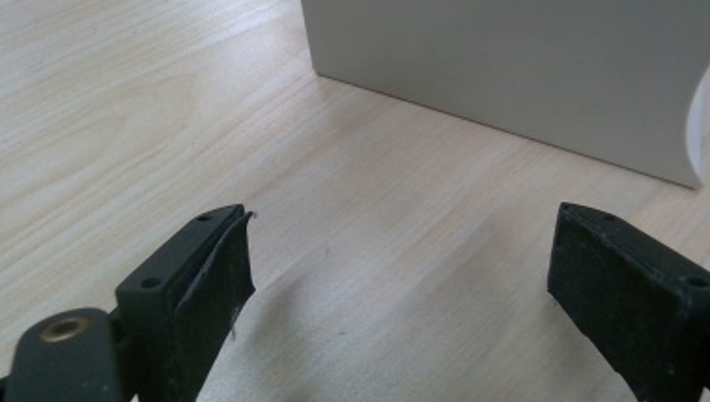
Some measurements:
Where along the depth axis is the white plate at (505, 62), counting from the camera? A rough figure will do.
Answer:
approximately 12 centimeters
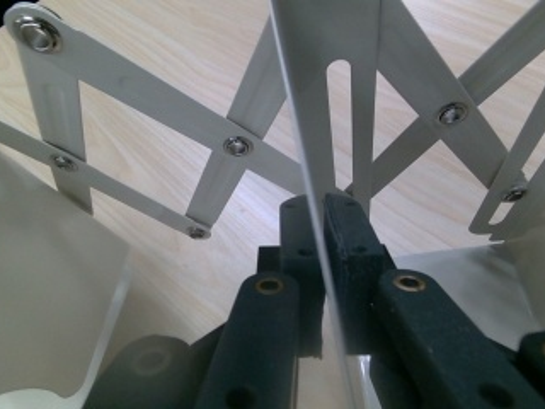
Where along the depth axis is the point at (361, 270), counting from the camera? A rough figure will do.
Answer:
approximately 8 centimeters
